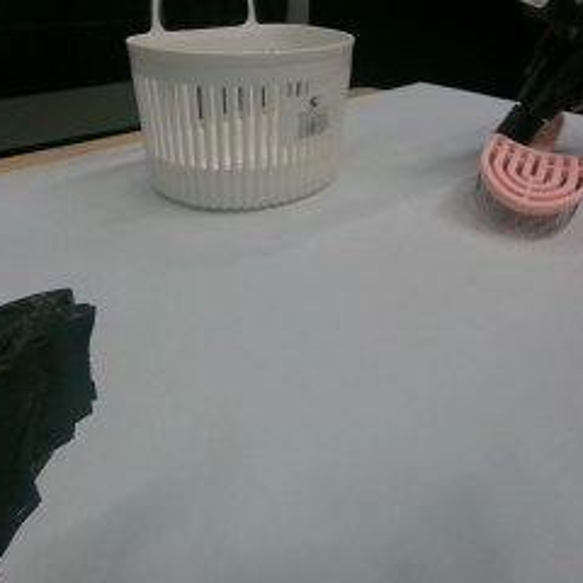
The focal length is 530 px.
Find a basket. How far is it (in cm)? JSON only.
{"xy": [239, 86], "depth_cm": 31.2}
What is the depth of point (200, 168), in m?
0.347
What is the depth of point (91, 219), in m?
0.351
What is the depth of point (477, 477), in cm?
18.3
